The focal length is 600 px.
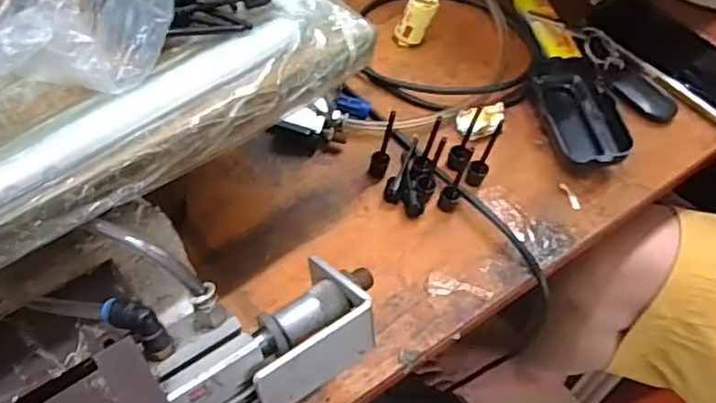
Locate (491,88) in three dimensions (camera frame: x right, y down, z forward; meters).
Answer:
(0.110, -0.096, 0.563)

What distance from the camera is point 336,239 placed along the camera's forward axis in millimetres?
446

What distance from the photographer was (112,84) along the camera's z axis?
0.944ft

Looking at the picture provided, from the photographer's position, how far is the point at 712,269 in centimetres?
59.0

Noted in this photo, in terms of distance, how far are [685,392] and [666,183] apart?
0.285 meters

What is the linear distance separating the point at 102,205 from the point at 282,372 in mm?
123

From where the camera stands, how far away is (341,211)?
1.511ft

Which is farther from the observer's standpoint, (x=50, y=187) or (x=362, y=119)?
(x=362, y=119)

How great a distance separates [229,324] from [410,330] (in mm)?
155

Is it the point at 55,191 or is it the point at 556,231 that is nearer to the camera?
the point at 55,191

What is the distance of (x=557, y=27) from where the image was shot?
608 mm

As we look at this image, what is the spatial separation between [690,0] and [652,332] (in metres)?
0.325

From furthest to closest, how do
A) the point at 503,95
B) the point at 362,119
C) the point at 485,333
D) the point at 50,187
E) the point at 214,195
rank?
the point at 485,333, the point at 503,95, the point at 362,119, the point at 214,195, the point at 50,187

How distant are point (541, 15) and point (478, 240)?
0.862ft

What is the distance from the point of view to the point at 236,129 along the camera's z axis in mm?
323

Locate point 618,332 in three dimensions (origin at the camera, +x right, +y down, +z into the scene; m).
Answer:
(0.255, 0.134, 0.652)

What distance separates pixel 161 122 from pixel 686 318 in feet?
1.691

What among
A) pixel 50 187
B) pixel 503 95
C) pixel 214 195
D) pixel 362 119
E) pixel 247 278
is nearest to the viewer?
pixel 50 187

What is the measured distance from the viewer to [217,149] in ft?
1.058

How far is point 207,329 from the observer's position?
0.958 feet

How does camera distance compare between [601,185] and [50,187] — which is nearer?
[50,187]

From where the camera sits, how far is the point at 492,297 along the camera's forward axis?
43.5cm

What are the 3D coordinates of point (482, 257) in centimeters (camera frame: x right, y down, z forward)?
(8.6, 4.2, 45.4)
